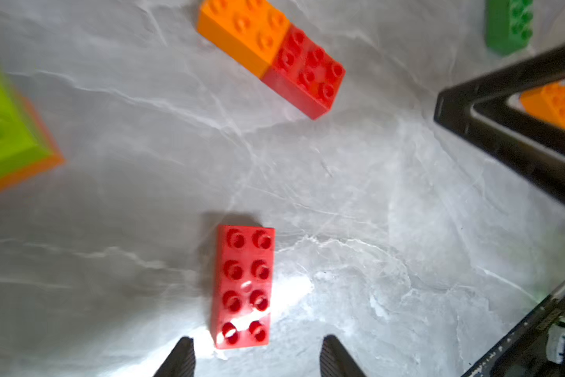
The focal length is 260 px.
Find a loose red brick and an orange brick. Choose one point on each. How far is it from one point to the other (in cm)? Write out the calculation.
Loose red brick: pixel (242, 286), depth ~ 14.9 cm
Orange brick: pixel (551, 105), depth ~ 27.3 cm
Offset across the image ~ 34.4 cm
Depth offset = 27.3 - 14.9 = 12.4 cm
Distance = sqrt(offset across the image**2 + depth offset**2) = sqrt(34.4**2 + 12.4**2) = 36.6 cm
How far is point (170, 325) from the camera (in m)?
0.153
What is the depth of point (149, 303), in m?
0.150
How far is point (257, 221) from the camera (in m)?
0.175
